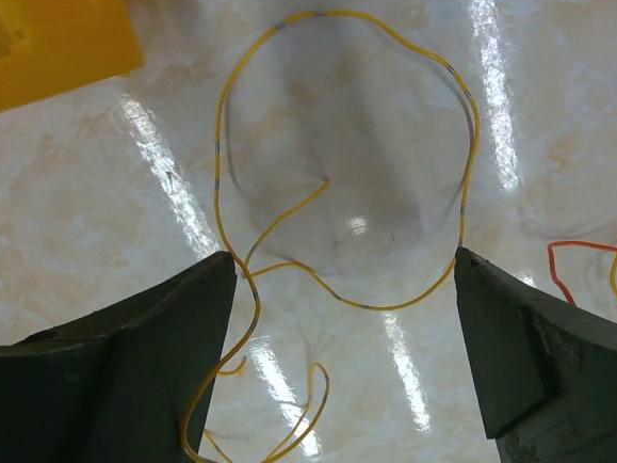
**Question:** How far left/right must the TCP travel to sit in line with the orange box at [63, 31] in cm?
**Answer:** left 6.8 centimetres

**Question:** The orange box: still ahead of the fingertips after they advance 3 centimetres in the direction they face?
**Answer:** no

